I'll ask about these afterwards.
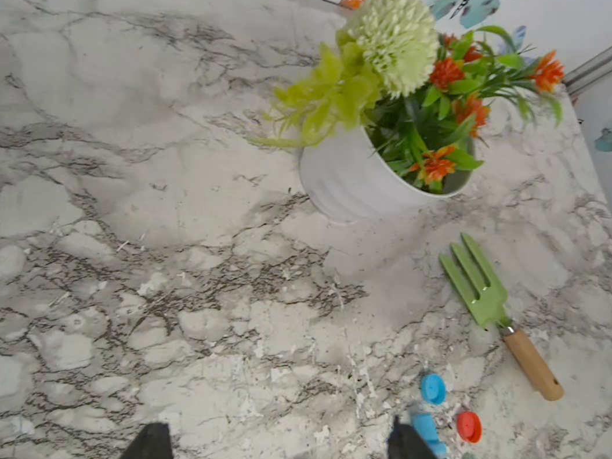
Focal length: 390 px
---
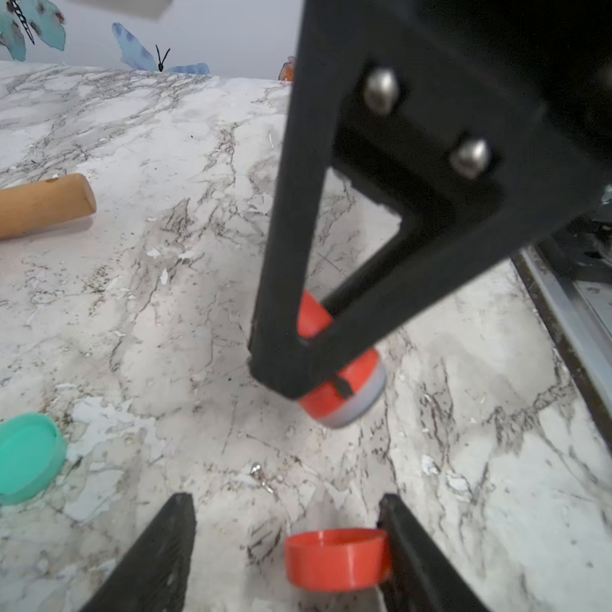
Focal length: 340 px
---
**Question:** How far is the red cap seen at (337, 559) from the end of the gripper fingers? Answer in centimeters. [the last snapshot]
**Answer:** 2.5 cm.

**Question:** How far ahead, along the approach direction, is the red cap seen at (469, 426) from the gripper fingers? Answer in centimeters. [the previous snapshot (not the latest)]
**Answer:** 19.7 cm.

